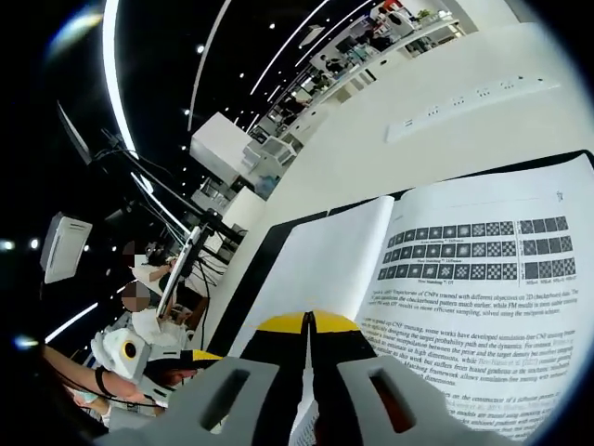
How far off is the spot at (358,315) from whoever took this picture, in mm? 111 millimetres.
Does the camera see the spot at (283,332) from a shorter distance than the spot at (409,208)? Yes.
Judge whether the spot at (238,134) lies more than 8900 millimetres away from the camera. No.
